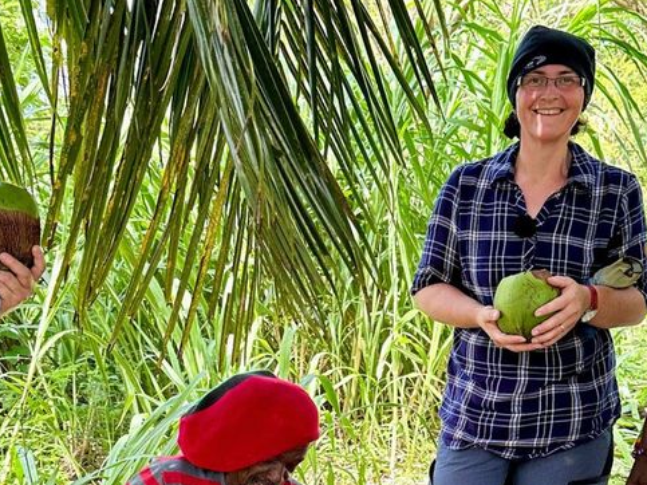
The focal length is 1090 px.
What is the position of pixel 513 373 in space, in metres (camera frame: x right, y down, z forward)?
(0.33, 0.23, 1.91)

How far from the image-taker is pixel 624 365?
3749 mm

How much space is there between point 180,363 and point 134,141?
5.99 ft

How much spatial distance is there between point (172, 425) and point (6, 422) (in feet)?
1.52

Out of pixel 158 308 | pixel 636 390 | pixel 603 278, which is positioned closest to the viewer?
pixel 603 278

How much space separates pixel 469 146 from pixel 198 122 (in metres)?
2.26

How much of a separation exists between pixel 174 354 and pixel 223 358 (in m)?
1.05

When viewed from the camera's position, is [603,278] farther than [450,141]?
No

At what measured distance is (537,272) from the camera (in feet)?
6.01

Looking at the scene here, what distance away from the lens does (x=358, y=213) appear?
3336mm

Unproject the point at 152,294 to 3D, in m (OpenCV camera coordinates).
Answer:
(-0.45, 0.13, 2.84)

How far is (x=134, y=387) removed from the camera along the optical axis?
289 cm

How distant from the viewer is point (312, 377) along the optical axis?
2.64 metres

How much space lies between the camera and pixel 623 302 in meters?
1.90

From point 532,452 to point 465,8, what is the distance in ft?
5.80

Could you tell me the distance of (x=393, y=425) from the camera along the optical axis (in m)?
3.18

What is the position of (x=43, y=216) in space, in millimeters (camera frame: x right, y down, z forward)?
(-833, -78, 3252)

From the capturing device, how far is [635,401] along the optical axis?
10.9 feet

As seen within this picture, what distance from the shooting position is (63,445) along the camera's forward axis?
2901 millimetres

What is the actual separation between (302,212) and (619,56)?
4.69m

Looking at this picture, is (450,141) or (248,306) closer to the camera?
(248,306)

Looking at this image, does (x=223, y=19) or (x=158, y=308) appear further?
(x=158, y=308)

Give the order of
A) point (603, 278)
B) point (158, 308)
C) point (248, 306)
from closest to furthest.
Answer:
point (248, 306), point (603, 278), point (158, 308)
